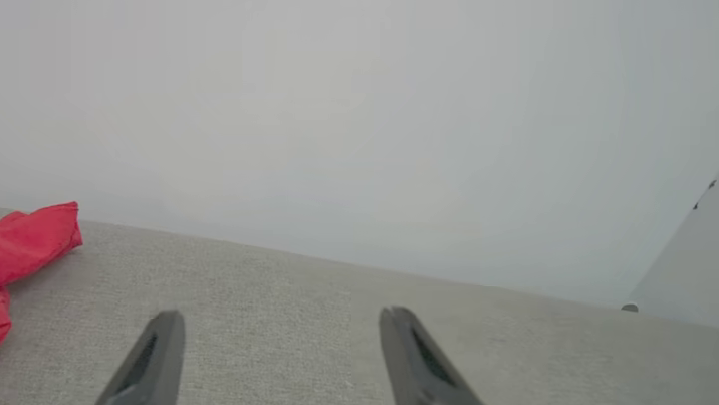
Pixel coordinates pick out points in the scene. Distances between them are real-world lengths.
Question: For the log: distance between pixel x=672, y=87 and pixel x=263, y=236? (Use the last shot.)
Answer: 527 mm

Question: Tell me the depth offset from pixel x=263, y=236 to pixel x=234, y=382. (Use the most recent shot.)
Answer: -350 mm

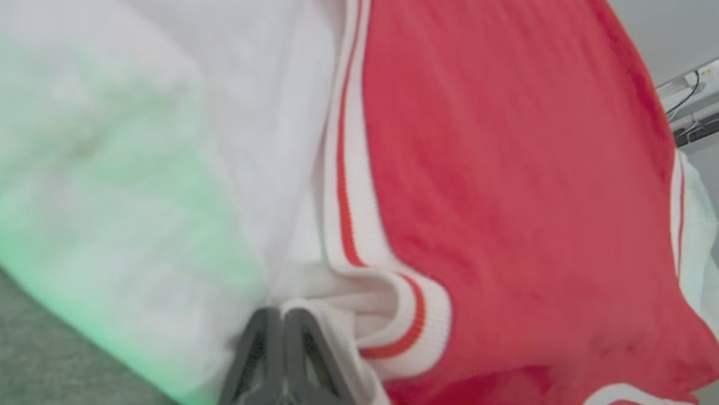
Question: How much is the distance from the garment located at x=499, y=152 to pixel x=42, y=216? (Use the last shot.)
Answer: 160 mm

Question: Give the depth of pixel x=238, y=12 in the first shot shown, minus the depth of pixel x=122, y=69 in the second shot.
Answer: 422 mm

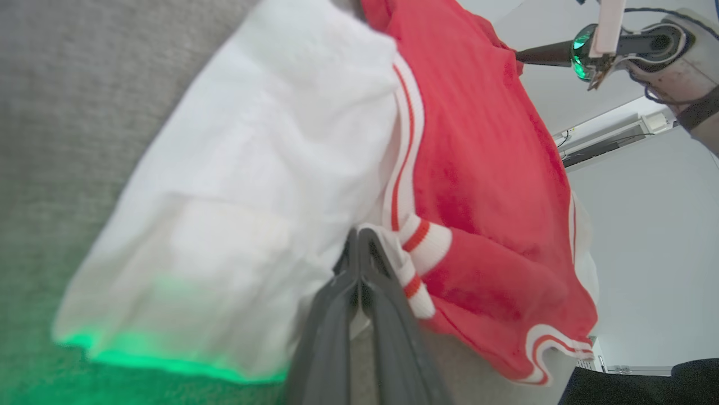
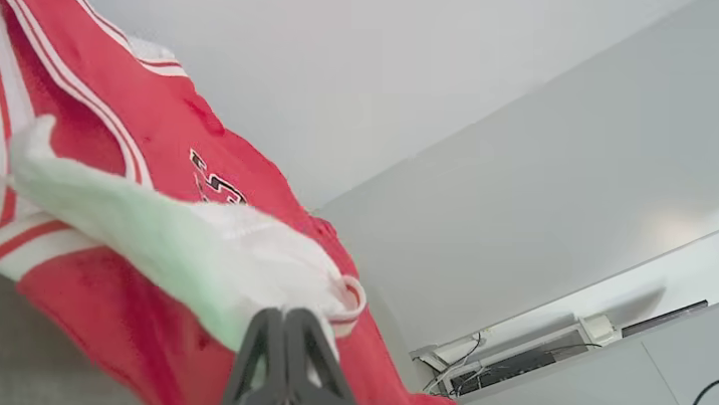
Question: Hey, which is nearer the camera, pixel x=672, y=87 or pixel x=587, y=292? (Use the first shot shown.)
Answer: pixel x=672, y=87

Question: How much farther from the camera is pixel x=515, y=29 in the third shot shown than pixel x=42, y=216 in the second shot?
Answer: 578 mm

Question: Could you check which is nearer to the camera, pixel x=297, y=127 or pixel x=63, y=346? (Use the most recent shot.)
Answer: pixel x=63, y=346

